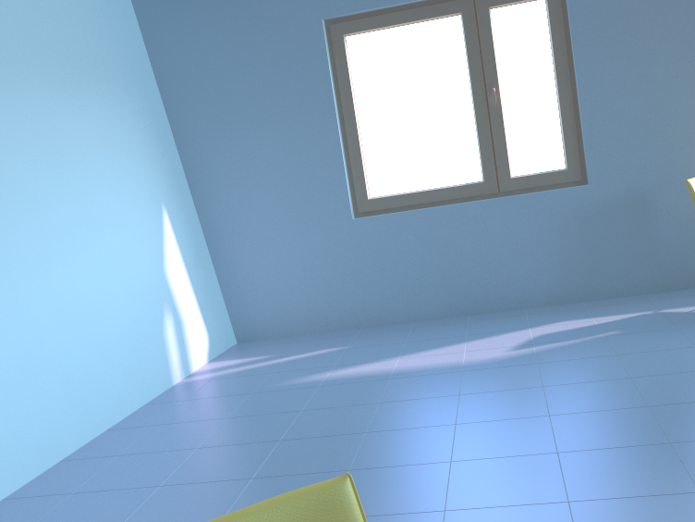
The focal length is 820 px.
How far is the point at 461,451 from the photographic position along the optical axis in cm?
285

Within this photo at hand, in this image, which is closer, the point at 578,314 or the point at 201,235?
the point at 578,314

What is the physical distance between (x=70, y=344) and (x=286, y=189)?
205cm

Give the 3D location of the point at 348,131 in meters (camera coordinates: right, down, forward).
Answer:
(0.01, -0.82, 5.26)

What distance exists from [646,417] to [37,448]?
237cm

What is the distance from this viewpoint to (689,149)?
16.0 feet

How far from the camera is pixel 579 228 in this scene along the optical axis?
5.04 meters

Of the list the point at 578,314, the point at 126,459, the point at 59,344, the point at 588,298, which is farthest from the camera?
the point at 588,298

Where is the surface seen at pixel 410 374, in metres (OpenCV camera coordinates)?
(0.31, 0.55, 4.00)

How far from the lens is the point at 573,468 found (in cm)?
255

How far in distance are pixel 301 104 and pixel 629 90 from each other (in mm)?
1997

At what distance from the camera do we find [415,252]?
5.23m

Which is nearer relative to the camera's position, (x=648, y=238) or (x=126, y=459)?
(x=126, y=459)

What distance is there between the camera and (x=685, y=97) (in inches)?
191

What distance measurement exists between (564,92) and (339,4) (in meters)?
1.48

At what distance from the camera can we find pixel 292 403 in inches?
149

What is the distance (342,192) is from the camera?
207 inches

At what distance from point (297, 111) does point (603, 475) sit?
338 cm

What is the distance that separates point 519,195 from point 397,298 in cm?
100

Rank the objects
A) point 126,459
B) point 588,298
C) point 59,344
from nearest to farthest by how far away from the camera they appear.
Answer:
point 126,459, point 59,344, point 588,298

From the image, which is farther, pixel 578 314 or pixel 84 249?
pixel 578 314

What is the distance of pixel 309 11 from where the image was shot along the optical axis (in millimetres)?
5147

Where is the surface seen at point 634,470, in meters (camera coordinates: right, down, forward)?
(0.87, 0.63, 2.47)
